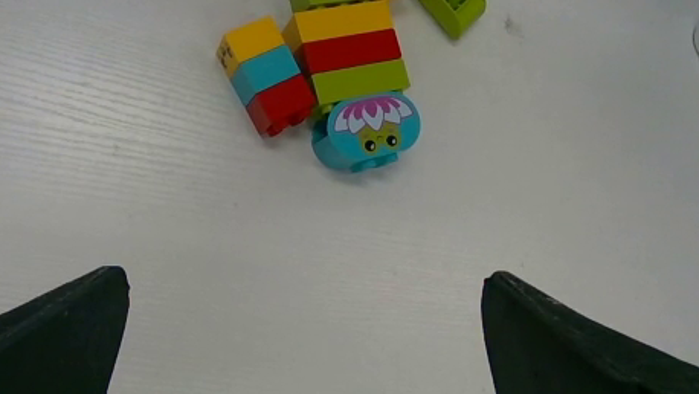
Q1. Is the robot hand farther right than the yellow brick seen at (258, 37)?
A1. yes

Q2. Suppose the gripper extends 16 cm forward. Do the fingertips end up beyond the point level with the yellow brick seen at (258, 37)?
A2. no

